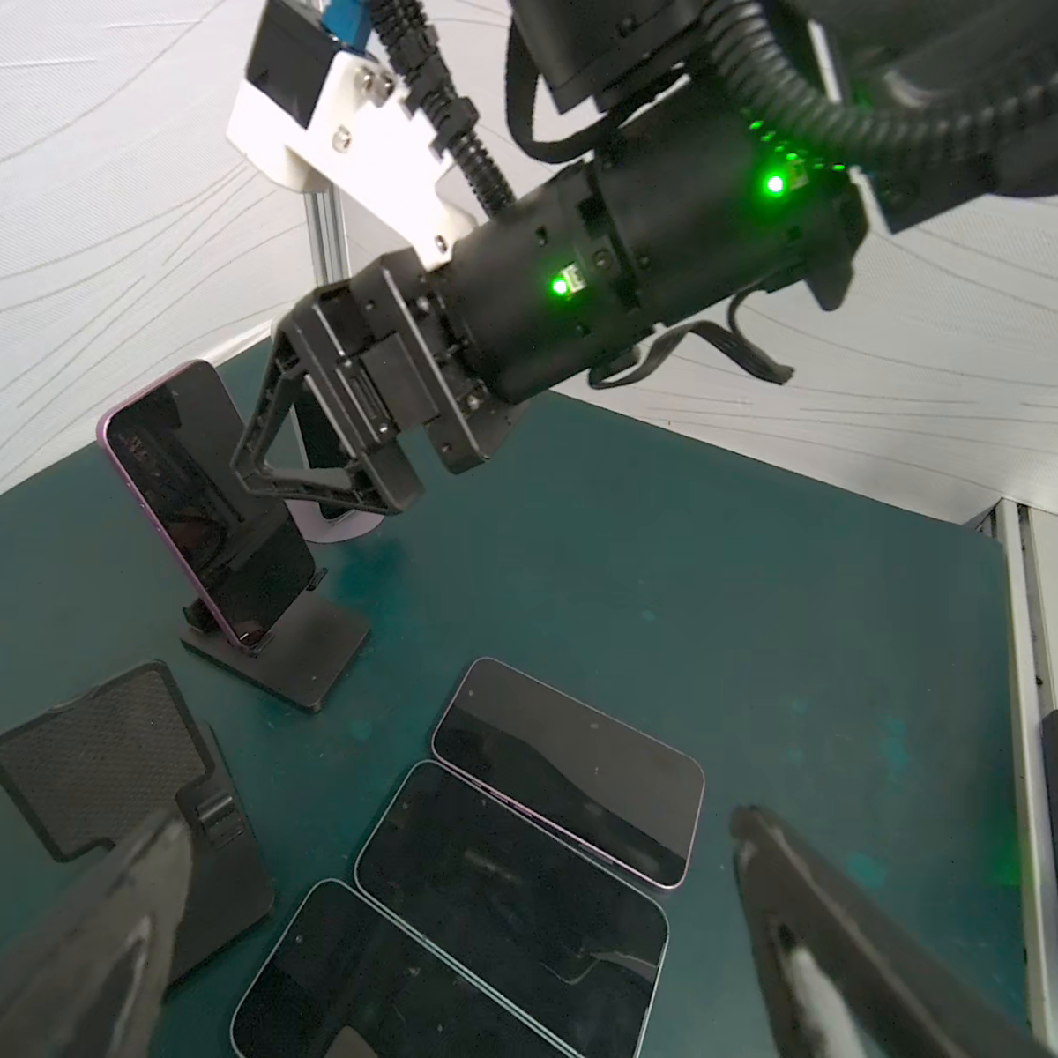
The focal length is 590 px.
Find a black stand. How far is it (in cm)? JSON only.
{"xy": [319, 633], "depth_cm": 39.9}
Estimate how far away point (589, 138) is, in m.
0.169
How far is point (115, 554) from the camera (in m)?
0.455
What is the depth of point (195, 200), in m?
0.580
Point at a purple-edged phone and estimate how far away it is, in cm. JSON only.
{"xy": [172, 435], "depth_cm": 30.0}
